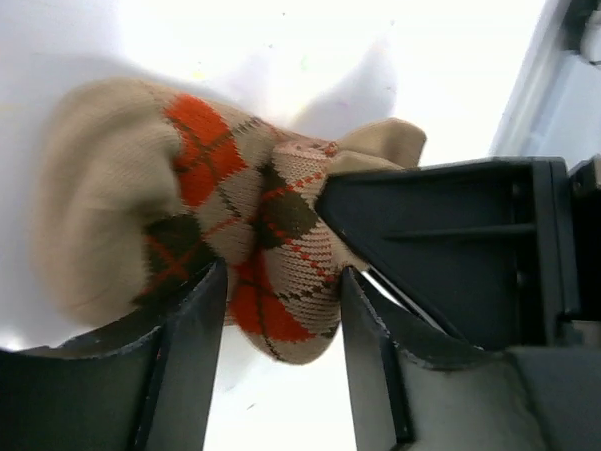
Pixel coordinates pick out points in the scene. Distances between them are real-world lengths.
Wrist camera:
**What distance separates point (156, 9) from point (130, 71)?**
0.8 inches.

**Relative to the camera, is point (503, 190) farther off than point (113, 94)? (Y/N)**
Y.

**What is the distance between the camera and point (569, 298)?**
4.5 inches.

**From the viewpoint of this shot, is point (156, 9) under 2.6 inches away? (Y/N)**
N.

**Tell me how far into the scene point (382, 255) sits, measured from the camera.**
5.6 inches.

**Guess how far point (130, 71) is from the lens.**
4.6 inches.

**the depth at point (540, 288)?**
4.6 inches.

